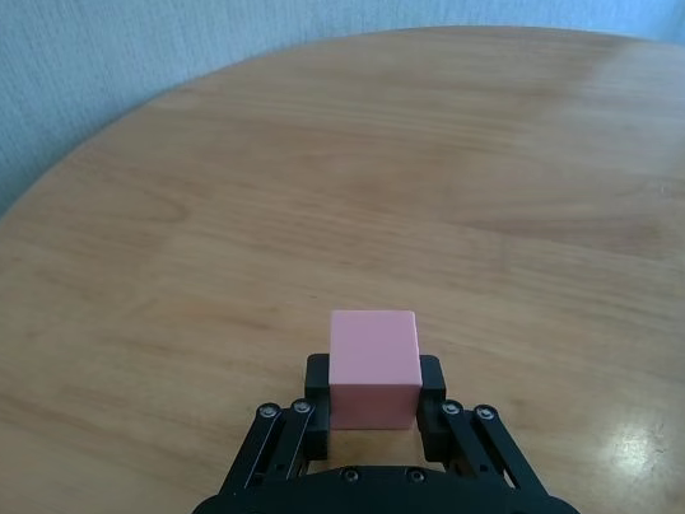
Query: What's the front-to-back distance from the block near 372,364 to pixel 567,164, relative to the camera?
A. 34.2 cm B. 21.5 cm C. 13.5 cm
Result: C.
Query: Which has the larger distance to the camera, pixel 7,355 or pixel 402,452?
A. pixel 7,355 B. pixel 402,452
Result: A.
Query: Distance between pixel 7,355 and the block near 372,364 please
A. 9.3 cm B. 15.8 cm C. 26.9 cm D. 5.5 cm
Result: B.
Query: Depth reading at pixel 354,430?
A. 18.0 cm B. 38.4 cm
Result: A.
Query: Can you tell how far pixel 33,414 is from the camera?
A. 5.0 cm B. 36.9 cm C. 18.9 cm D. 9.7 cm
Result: C.
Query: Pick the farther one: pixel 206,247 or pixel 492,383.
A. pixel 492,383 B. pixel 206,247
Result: B.
